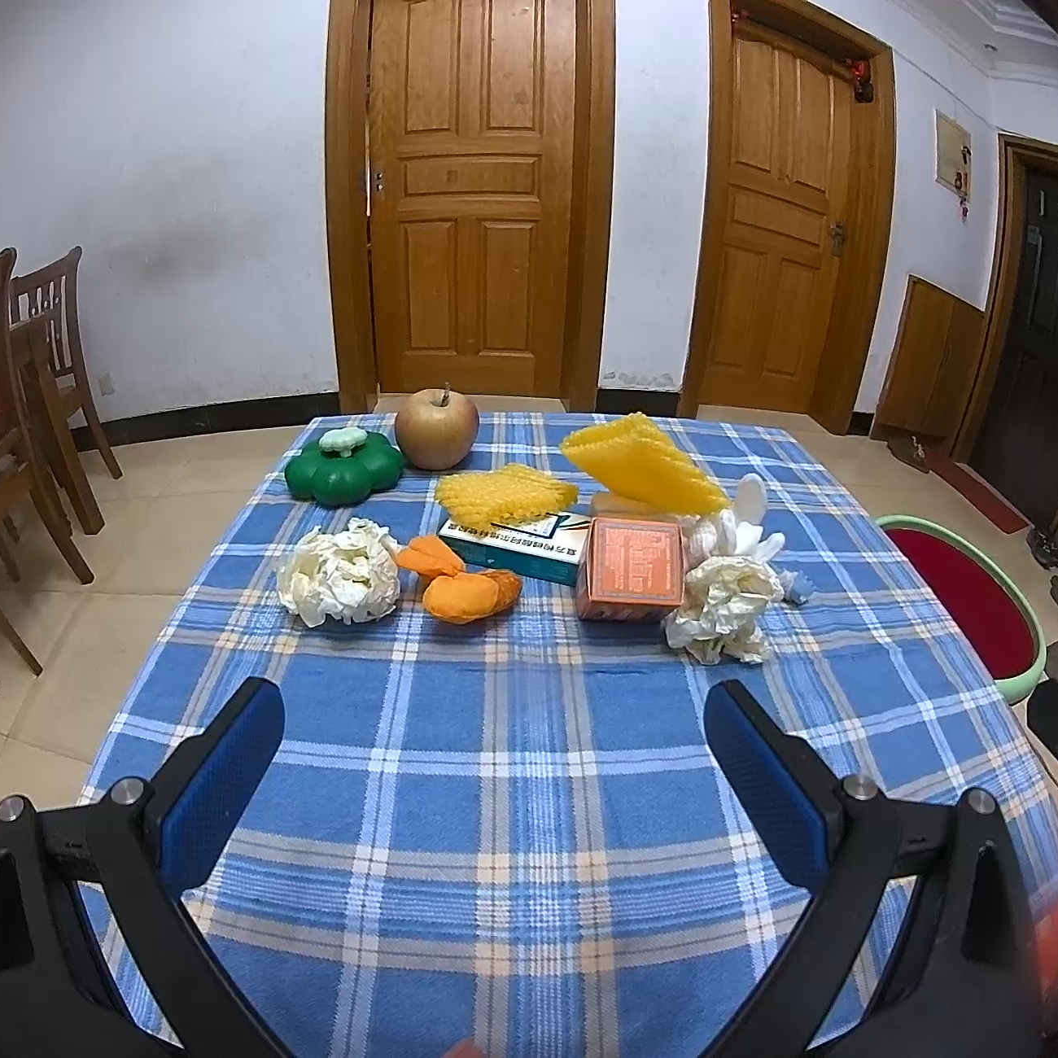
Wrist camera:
Question: Would the green pumpkin-shaped container at (351, 465) be narrow enough for fingers opened to 20 cm? (yes/no)
Answer: yes

Question: When the green pumpkin-shaped container at (351, 465) is the comparison point, does the orange box at (632, 567) sit closer to the camera or farther from it?
Answer: closer

Question: The green pumpkin-shaped container at (351, 465) is fixed in place; which horizontal direction should the orange box at (632, 567) be shifted to reach it?
Answer: left

